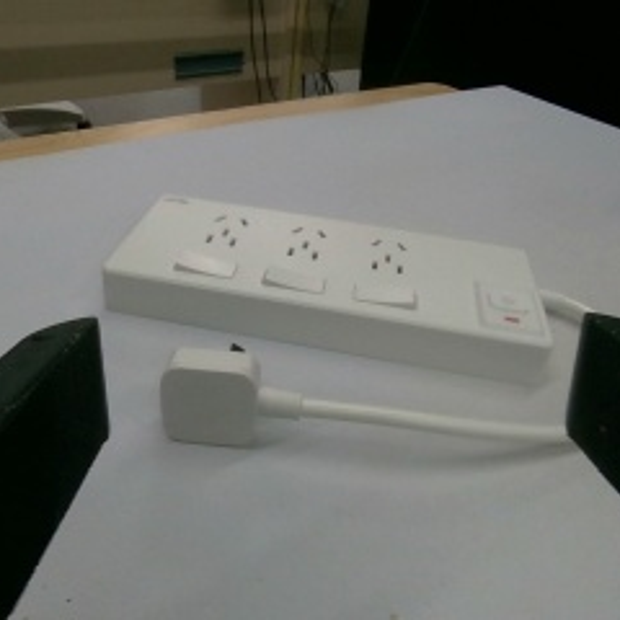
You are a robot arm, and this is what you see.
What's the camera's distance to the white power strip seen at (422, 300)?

26.5 cm

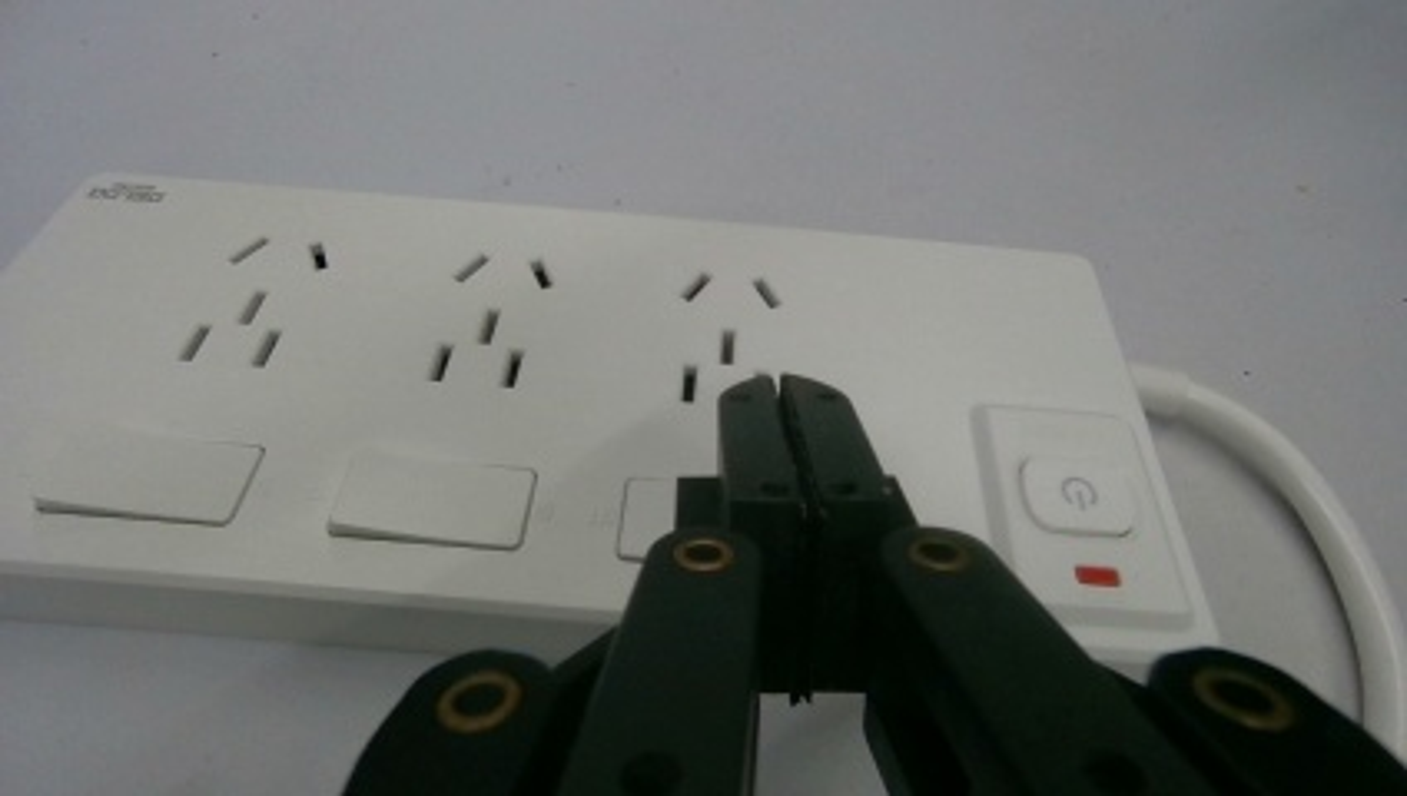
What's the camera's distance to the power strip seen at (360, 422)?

11.9 cm

